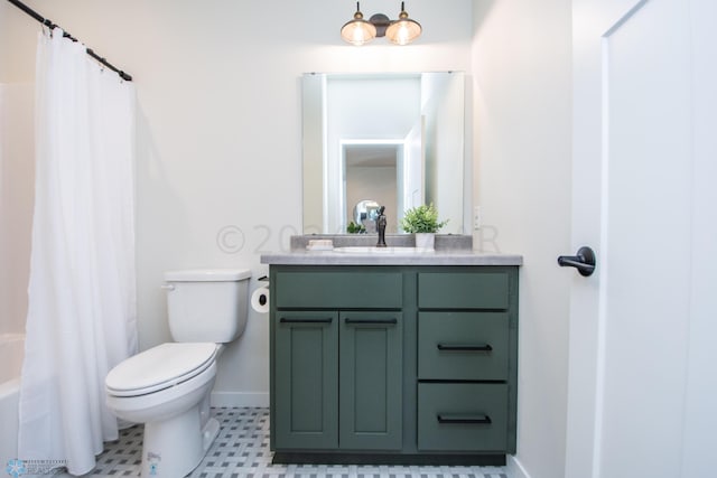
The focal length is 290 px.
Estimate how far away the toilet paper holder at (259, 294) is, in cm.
147.7
